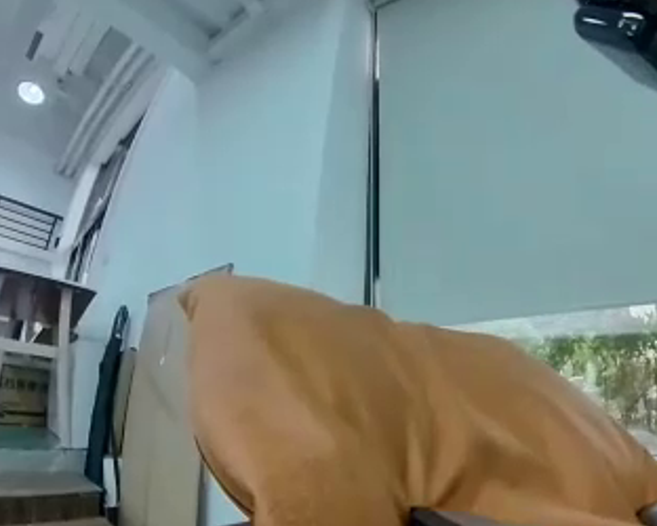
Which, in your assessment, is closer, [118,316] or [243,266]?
[243,266]

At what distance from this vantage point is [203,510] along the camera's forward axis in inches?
28.46

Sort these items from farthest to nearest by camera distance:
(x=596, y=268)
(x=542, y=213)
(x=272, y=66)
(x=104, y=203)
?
(x=104, y=203), (x=272, y=66), (x=542, y=213), (x=596, y=268)

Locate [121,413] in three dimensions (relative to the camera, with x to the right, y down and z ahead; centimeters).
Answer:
(-91.4, 58.4, 115.1)

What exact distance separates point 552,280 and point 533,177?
11.79 inches

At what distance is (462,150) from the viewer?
0.953 metres

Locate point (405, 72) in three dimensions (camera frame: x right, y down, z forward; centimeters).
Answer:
(29.1, -79.9, 127.0)

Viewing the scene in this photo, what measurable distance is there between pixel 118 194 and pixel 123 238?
2.713 ft

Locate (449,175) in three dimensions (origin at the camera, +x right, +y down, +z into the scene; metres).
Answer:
(0.358, -0.278, 0.949)

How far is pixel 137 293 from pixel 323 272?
3.805ft

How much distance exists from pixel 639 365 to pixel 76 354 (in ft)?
6.968

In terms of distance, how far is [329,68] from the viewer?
1.138 metres

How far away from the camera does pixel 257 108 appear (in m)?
1.367

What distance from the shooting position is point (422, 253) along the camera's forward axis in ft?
2.986

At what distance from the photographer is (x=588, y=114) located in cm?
73.3

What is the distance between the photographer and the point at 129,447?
1016 millimetres

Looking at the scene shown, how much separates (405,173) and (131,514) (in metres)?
1.575

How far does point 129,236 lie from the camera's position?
6.311ft

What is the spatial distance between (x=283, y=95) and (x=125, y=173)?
2189 millimetres

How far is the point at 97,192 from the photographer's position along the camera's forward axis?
5.243 m

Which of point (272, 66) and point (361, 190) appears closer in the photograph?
point (361, 190)

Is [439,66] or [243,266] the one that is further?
[439,66]

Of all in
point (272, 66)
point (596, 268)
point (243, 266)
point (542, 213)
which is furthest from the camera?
point (272, 66)
